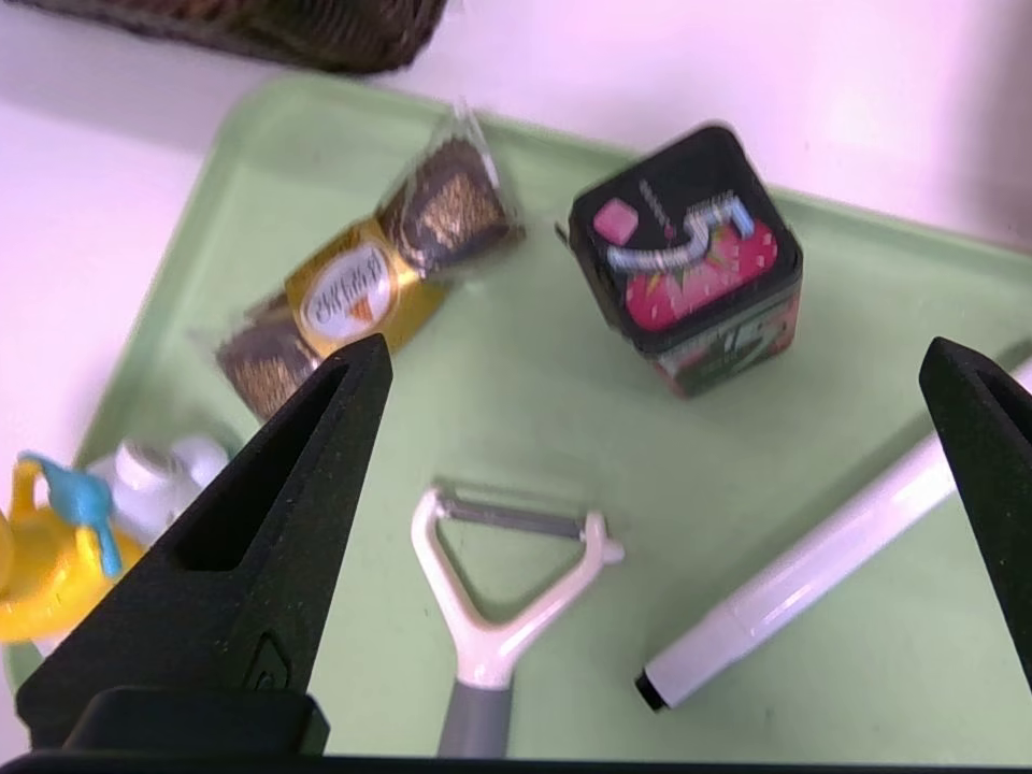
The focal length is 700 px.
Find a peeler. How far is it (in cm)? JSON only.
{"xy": [488, 643], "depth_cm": 21.8}
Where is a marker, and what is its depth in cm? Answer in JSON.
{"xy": [914, 485], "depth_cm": 19.3}
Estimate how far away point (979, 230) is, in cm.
21.9
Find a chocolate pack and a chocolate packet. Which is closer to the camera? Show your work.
Chocolate pack: at (679, 238), depth ≈ 15.3 cm
Chocolate packet: at (364, 288), depth ≈ 22.3 cm
Depths: 15.3 < 22.3
Closer: chocolate pack
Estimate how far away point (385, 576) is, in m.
0.243
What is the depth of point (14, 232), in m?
0.319
